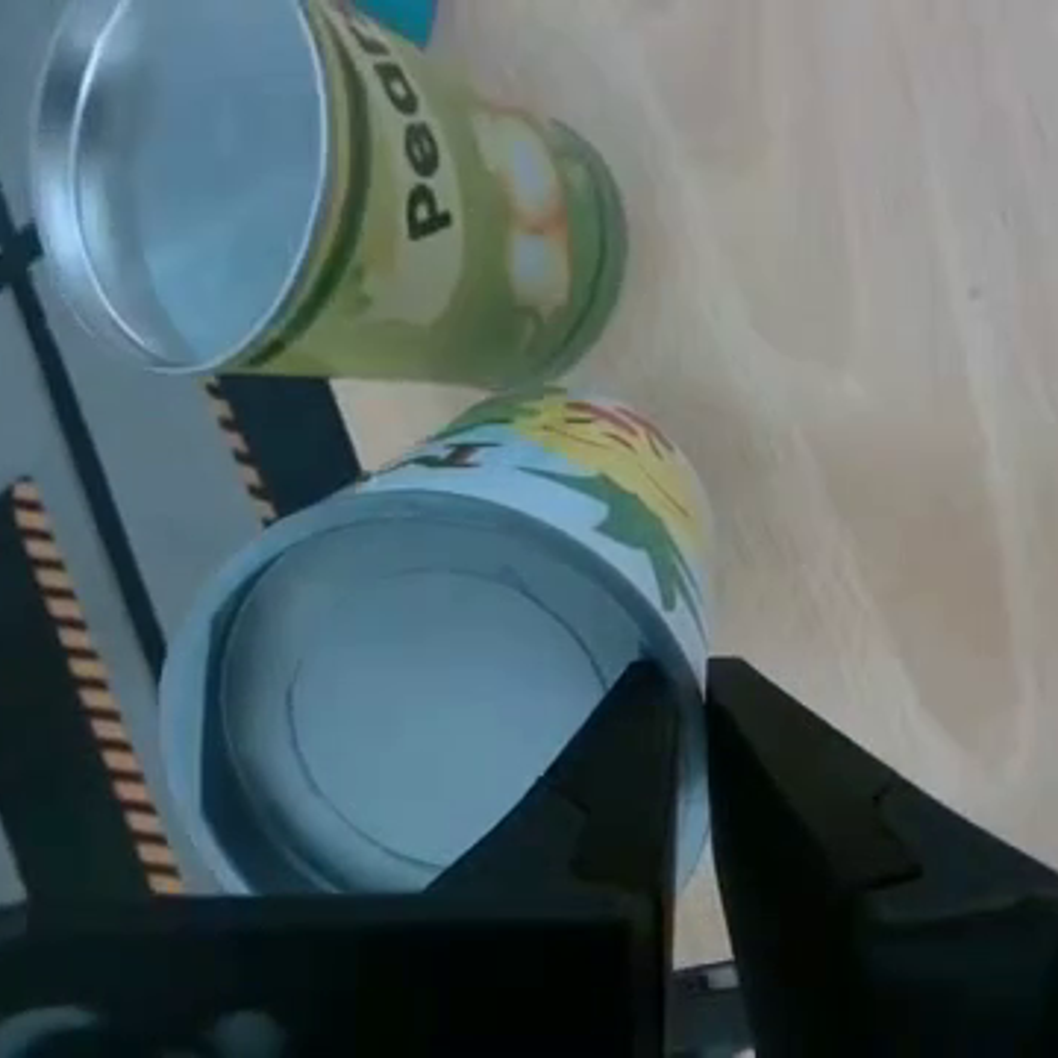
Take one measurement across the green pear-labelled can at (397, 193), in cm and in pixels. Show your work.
True span ≈ 11.4 cm
Opposite edges: (33, 177), (617, 204)
Apparent span = √((617 - 33)² + (204 - 177)²) = 585 px
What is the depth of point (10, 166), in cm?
191.6
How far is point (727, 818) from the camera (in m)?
0.090
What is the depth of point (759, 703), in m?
0.093
